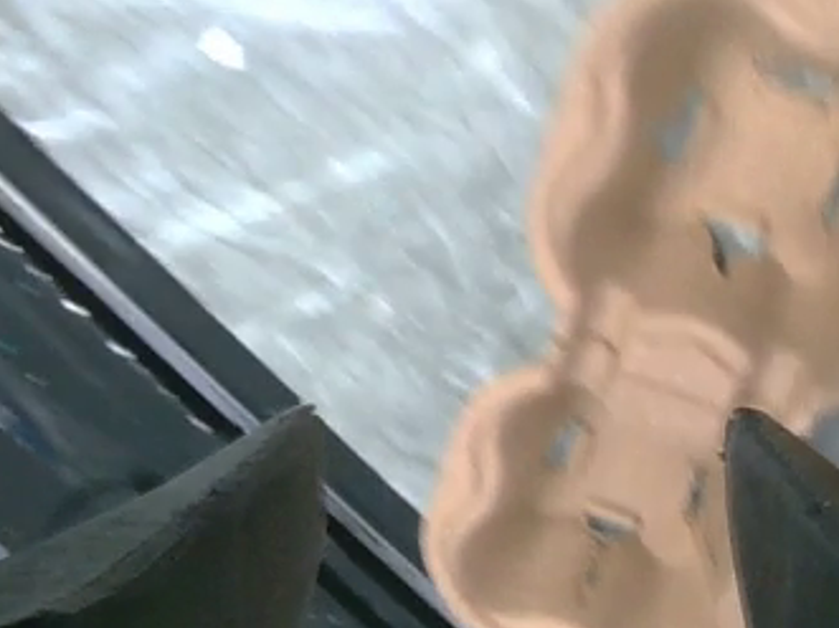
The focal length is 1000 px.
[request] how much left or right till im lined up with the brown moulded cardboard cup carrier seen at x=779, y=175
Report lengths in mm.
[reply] Right by 65 mm
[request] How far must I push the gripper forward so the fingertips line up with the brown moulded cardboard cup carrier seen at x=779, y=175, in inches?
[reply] Roughly 5 in
